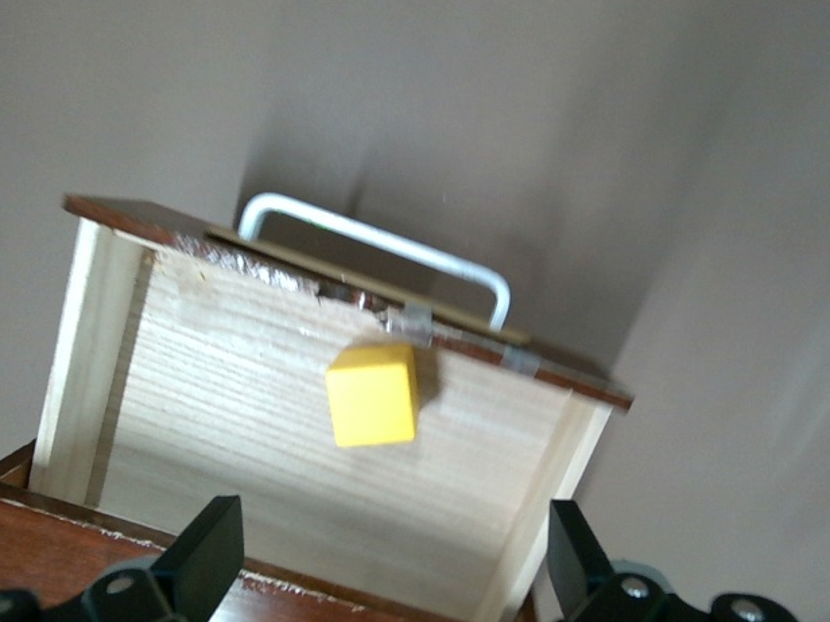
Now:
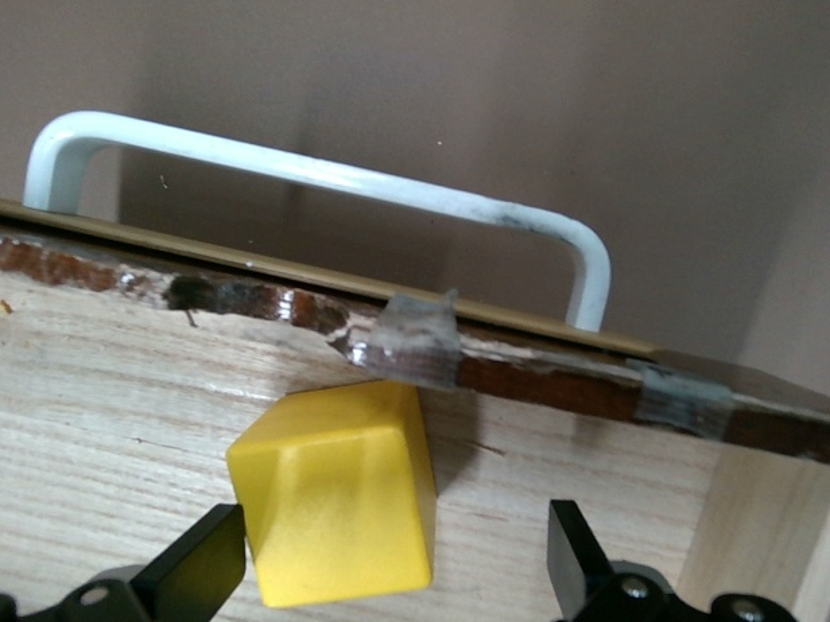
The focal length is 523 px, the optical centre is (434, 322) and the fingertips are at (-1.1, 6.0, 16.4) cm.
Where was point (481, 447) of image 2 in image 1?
[443, 381]
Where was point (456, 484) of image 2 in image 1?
[431, 400]
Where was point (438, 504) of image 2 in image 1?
[421, 410]
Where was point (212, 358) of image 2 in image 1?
[306, 316]
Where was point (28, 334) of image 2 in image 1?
[211, 291]
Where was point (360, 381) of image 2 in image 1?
[389, 341]
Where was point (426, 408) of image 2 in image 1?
[417, 358]
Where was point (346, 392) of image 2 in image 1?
[382, 346]
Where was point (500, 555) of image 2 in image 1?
[446, 440]
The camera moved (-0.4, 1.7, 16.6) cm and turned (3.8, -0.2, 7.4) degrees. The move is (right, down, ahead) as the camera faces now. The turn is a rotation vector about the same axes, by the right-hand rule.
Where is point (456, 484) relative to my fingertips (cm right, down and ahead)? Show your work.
Match in image 1: (431, 400)
Lens distortion: small
With the camera's turn undone = (431, 400) rotated by (-3.8, 0.2, -7.4) degrees = (445, 435)
Parallax in y = 435 - 484 = -49 px
Pixels from centre = 435 - 322 = 113 px
Depth = (focal length × move down - pixels from centre × move ahead) / parallax = (523 × 1.7 - 113 × 16.6) / (-49) = (889.1 - 1875.8) / (-49) = -986.7 / (-49) = 20.1 cm
Right of the camera = (x - centre x) × depth / focal length = (456 - 434) × 20.1 / 523 = 0.8 cm
Down from the camera = (y - centre y) × depth / focal length = (484 - 322) × 20.1 / 523 = 6.2 cm
From the fingertips = (right, down, depth) - fingertips = (0.8, 6.2, 20.1) - (-1.1, 6.0, 16.4) = (1.9, 0.2, 3.7) cm
Would closing now pinch that exact spot? no
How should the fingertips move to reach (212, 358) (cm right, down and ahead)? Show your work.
Match in image 1: (306, 316)
Lens distortion: small
With the camera's turn undone = (306, 316) rotated by (-3.8, 0.2, -7.4) degrees = (310, 367)
Parallax in x = 310 - 212 = 98 px
Pixels from centre = 310 - 434 = -124 px
Depth = (focal length × move right - pixels from centre × move ahead) / parallax = (523 × (-0.4) - (-124) × 16.6) / 98 = (-209.2 - (-2058.4)) / 98 = 1849.2 / 98 = 18.9 cm
Right of the camera = (x - centre x) × depth / focal length = (212 - 434) × 18.9 / 523 = -8.0 cm
Down from the camera = (y - centre y) × depth / focal length = (358 - 322) × 18.9 / 523 = 1.3 cm
From the fingertips = (right, down, depth) - fingertips = (-8.0, 1.3, 18.9) - (-1.1, 6.0, 16.4) = (-6.9, -4.7, 2.5) cm
Would closing now pinch that exact spot? no
